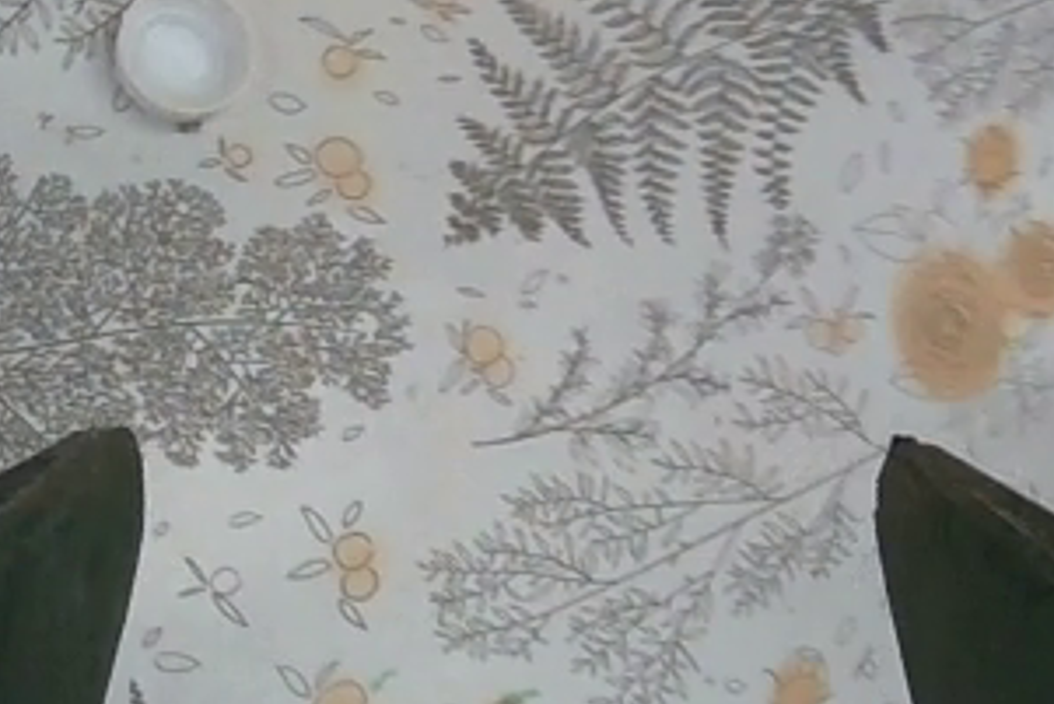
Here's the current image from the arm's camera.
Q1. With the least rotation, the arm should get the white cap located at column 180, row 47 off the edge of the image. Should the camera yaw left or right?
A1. right

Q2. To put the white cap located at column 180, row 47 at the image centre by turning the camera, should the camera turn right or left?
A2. left

